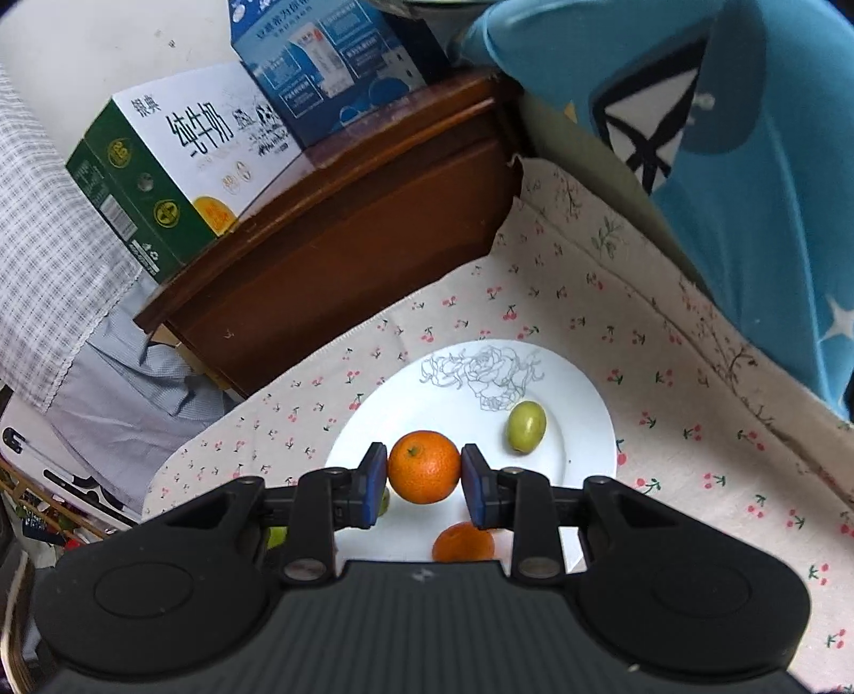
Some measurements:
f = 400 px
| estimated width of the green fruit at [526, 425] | 2.3 centimetres |
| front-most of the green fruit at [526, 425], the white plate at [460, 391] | The green fruit |
